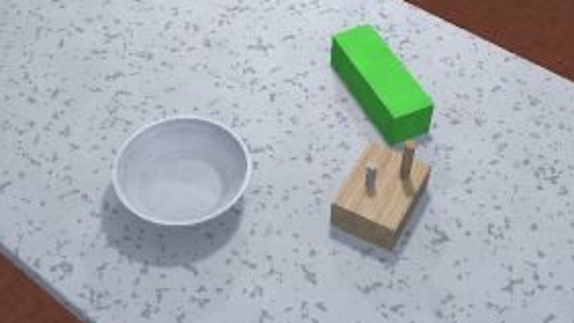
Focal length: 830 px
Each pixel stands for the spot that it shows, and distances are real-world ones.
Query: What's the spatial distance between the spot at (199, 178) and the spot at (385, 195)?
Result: 0.193 metres
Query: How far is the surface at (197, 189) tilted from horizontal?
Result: 0 degrees
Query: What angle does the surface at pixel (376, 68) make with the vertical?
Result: 90 degrees
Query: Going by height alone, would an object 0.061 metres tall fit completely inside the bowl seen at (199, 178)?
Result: No
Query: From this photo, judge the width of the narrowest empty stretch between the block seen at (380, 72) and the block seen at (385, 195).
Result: 0.032 metres
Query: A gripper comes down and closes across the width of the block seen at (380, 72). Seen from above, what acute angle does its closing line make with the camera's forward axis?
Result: 64 degrees
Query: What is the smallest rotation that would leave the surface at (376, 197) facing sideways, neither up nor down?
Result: 89 degrees
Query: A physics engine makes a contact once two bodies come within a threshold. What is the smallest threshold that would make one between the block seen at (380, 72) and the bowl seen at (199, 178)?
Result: 0.154 metres
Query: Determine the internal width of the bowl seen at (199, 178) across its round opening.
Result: 0.131 metres
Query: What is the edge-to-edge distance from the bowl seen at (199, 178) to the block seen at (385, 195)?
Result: 0.084 metres
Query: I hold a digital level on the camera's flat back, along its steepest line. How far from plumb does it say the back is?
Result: 52 degrees
